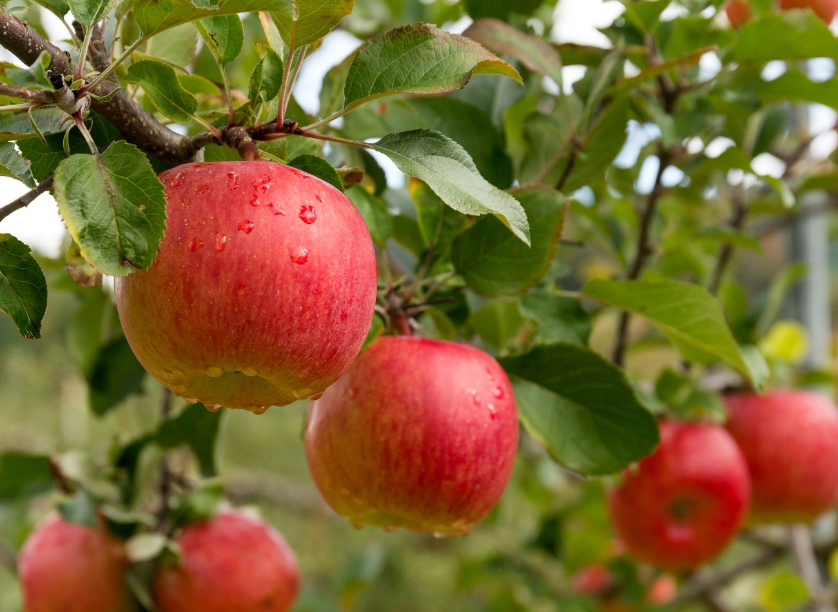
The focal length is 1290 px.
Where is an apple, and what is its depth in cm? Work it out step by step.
Position in the image: (251, 285)
Endpoints: (171, 388), (332, 187)
Span in the image = √((332 − 171)² + (388 − 187)²) = 258 px
Physical span ≈ 8.2 cm
Depth = focal length × physical span / span in the image = 1290 × 8.2 / 258 = 41.0 cm
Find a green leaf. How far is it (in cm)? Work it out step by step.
Position in the image: (678, 317)
Endpoints: (592, 280), (759, 380)
Span in the image = √((759 − 592)² + (380 − 280)²) = 195 px
Physical span ≈ 8.0 cm
Depth = focal length × physical span / span in the image = 1290 × 8.0 / 195 = 52.9 cm
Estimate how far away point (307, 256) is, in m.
0.41
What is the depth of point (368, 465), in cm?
46.8
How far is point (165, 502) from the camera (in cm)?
66.2
